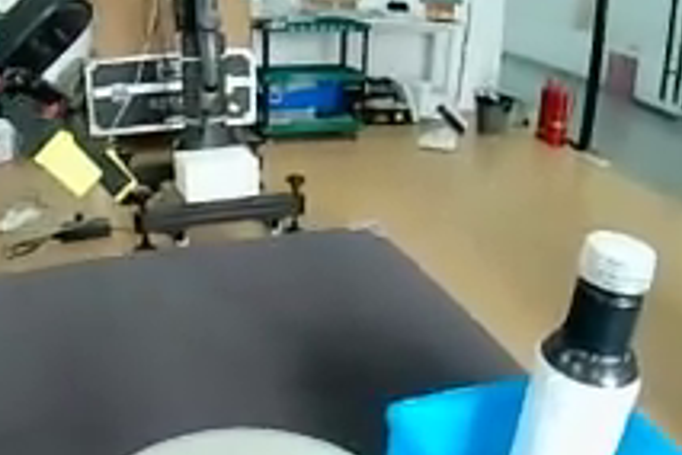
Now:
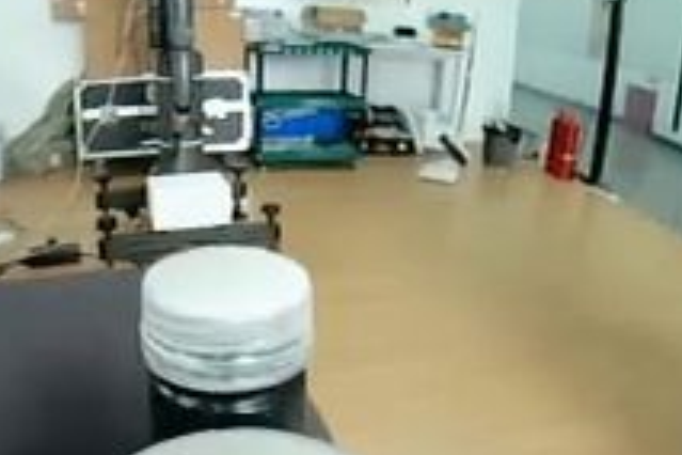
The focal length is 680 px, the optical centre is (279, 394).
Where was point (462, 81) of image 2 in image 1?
[457, 53]
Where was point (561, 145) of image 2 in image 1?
[552, 113]
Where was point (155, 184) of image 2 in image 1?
[184, 159]
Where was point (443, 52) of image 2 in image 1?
[436, 26]
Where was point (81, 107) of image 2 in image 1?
[92, 86]
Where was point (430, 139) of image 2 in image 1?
[426, 109]
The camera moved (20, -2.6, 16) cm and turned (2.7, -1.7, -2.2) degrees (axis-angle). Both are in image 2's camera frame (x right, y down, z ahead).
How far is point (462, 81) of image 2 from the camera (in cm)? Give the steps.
Same point in image 1: (457, 53)
Lens distortion: too large to triangulate
Depth ≈ 411.1 cm
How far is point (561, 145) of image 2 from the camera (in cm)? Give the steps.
Same point in image 1: (552, 113)
Lens distortion: too large to triangulate
Depth ≈ 379.8 cm
